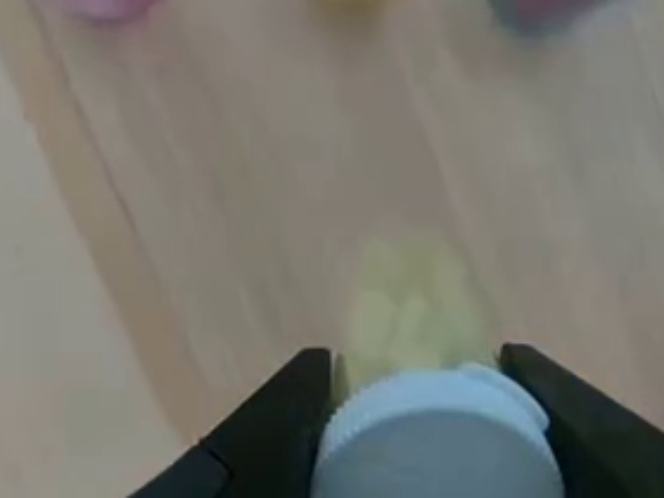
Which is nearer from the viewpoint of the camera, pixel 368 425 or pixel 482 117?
pixel 368 425

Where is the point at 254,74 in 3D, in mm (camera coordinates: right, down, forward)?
(-16, -36, 160)

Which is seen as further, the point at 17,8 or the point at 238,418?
the point at 17,8

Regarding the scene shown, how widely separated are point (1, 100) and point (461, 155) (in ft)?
0.414

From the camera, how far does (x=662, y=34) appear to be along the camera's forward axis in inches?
6.20

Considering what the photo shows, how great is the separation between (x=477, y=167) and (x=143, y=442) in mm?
122

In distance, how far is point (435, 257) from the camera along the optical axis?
163 mm

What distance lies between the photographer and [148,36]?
15.9cm

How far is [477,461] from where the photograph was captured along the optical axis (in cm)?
7.8

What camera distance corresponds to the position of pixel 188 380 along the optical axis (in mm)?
213

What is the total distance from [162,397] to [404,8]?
0.123 m

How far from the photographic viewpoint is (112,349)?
21.3 cm

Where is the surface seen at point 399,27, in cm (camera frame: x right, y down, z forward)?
(1.4, -4.6, 15.8)

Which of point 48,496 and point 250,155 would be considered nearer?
point 250,155

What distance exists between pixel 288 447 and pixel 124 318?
0.474 feet

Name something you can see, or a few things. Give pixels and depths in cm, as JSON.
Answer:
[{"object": "small yellow bottle", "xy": [413, 333], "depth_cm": 16.5}]

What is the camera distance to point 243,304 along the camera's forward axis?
0.165 meters

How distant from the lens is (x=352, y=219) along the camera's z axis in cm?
16.3
